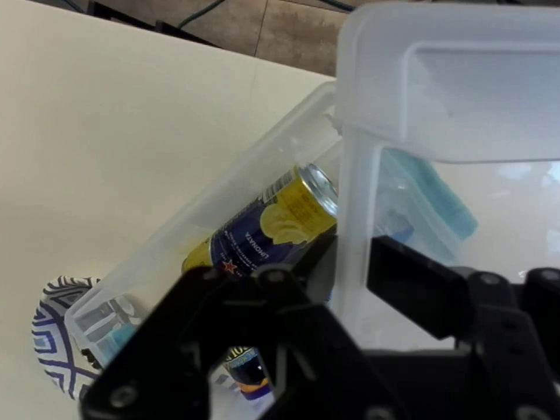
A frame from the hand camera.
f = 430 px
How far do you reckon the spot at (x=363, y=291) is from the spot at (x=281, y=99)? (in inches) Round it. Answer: I'd say 10in.
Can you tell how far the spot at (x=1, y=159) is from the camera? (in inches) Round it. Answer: The camera is 19in from the spot at (x=1, y=159).
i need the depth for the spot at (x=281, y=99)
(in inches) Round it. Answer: The depth is 15in.
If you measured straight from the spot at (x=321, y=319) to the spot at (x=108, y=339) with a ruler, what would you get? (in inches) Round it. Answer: It comes to 11in.
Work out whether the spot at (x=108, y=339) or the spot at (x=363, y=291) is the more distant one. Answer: the spot at (x=108, y=339)
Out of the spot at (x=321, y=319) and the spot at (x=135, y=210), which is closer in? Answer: The spot at (x=321, y=319) is nearer the lens.
